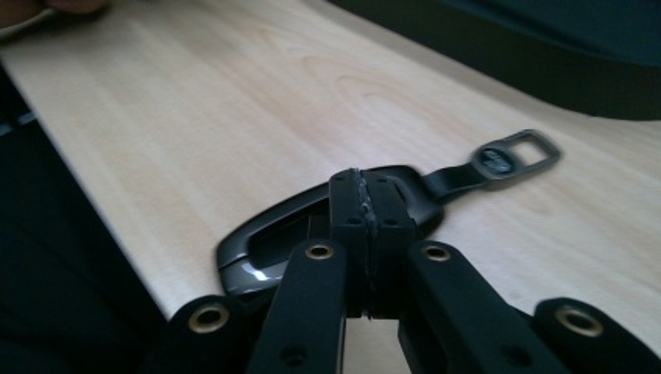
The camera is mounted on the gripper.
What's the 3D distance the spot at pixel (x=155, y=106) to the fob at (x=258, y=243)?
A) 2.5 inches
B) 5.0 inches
B)
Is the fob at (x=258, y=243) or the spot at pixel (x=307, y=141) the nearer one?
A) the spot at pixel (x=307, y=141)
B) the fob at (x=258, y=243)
B)
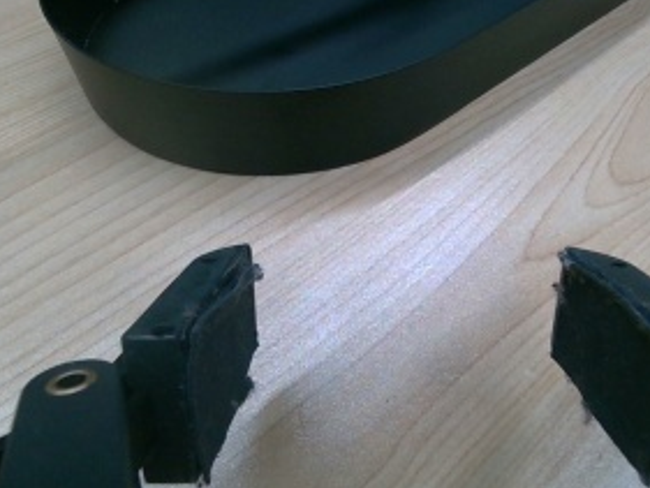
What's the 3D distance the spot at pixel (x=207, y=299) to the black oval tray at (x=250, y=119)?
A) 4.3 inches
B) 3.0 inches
B)
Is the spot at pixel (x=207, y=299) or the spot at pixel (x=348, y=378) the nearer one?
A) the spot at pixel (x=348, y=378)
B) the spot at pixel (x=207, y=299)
B)
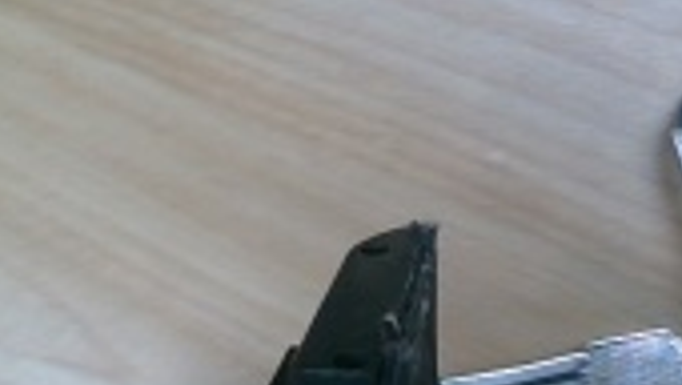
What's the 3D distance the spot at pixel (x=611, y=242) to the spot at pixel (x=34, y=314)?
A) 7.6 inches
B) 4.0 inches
B)
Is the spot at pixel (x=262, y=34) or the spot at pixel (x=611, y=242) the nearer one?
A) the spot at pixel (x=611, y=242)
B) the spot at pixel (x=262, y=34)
A)
